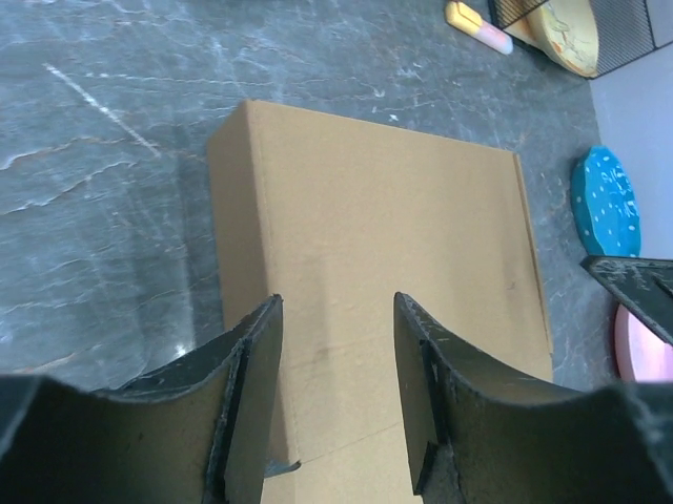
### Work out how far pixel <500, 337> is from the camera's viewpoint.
0.306 m

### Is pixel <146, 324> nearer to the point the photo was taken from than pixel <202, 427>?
no

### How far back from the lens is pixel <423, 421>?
0.097 m

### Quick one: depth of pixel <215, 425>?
0.071 m

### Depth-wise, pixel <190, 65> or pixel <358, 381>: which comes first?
pixel <358, 381>

